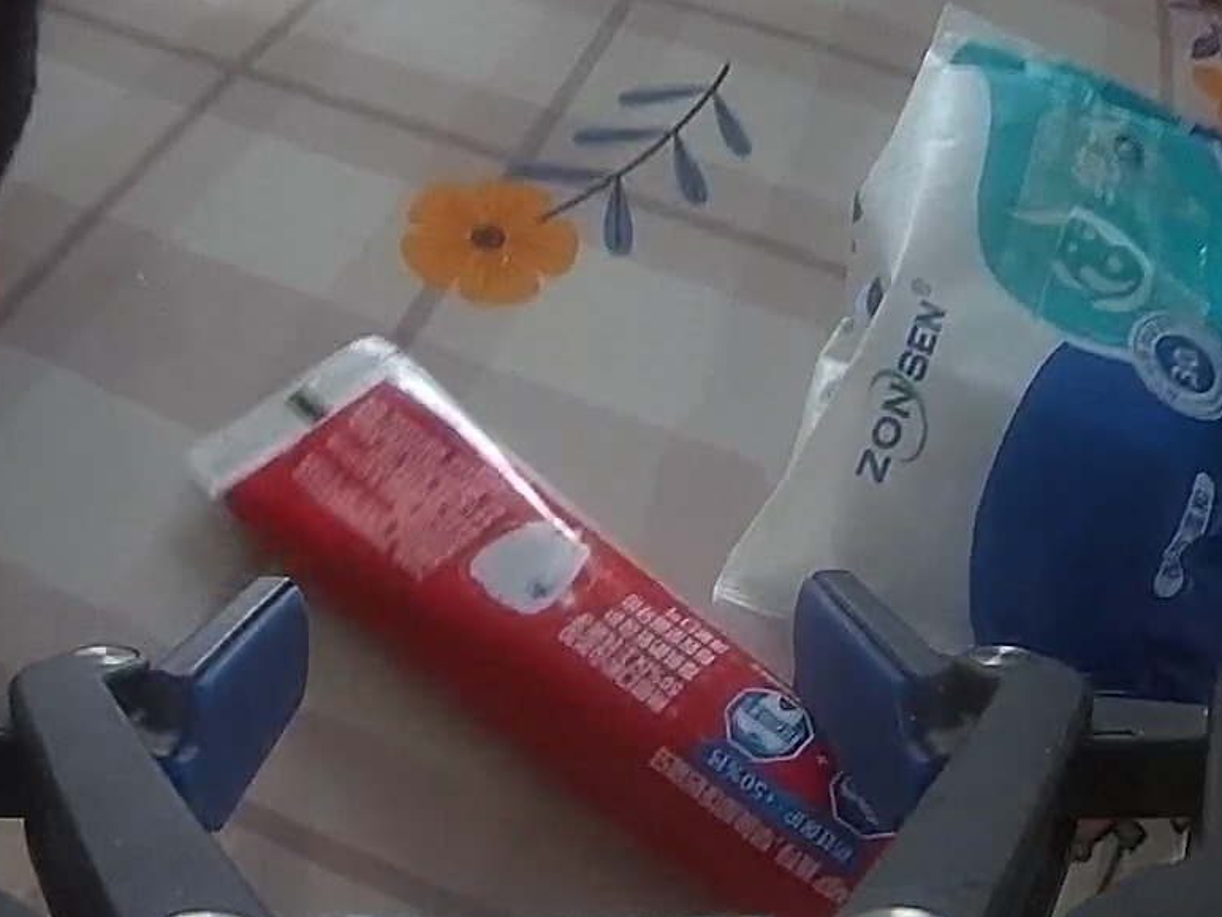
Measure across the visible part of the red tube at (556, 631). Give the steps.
Physical size ~ 3.0 cm
Edges: (483, 717), (623, 555)
Size in the image = sqrt((623 - 483)**2 + (717 - 555)**2) = 214 px
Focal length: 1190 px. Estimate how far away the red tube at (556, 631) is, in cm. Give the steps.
Distance from the camera = focal length * physical size / size in the image = 1190 * 3.0 / 214 = 16.7 cm
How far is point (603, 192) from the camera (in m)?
0.244
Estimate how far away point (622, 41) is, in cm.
27.9
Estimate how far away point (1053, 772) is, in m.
0.075
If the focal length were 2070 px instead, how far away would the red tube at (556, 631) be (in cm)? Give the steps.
Distance from the camera = focal length * physical size / size in the image = 2070 * 3.0 / 214 = 29.0 cm
